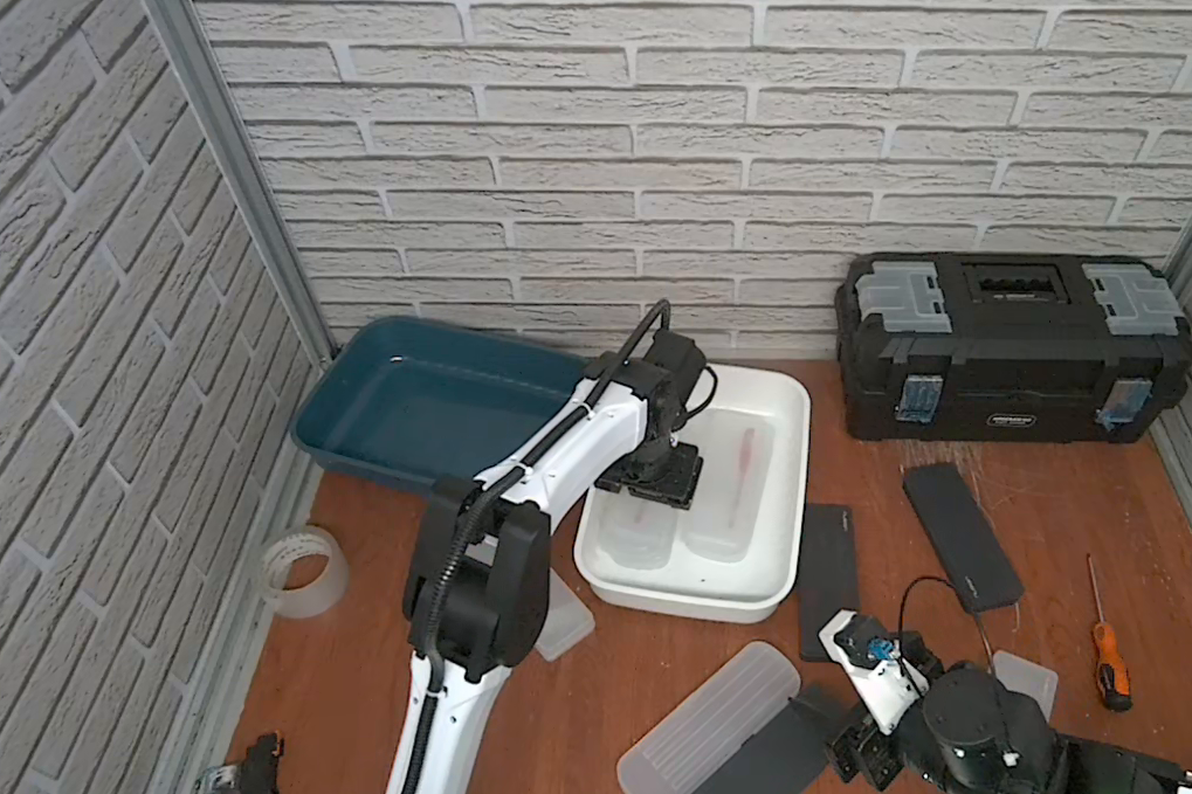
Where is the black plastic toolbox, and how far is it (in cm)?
(935, 349), 101.3 cm
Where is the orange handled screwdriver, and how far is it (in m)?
(1113, 675), 0.901 m
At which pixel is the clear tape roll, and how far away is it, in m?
(310, 601), 0.957 m
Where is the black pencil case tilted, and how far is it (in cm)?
(970, 551), 102.7 cm
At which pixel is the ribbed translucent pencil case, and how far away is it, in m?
(698, 733), 0.871 m
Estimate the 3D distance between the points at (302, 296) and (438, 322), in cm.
18.1
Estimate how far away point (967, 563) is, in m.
1.012
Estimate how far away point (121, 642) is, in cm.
83.2
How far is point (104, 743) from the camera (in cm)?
81.0
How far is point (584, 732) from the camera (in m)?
0.888
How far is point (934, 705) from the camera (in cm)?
57.5
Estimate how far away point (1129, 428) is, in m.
1.094
